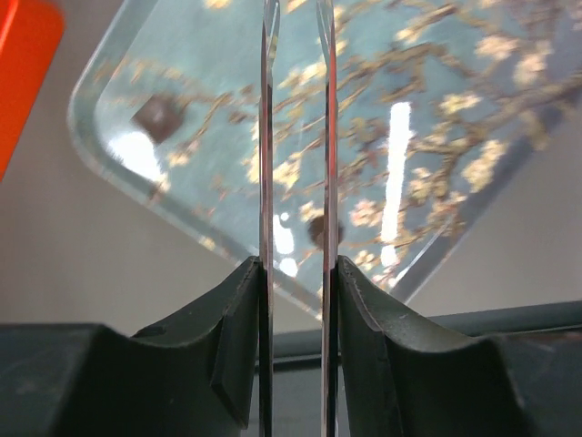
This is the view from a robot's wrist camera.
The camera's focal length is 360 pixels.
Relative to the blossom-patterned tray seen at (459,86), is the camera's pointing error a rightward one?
no
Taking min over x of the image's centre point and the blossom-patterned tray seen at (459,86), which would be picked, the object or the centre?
the centre
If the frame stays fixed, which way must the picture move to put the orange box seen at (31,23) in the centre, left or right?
right
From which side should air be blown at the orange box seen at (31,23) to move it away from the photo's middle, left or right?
right
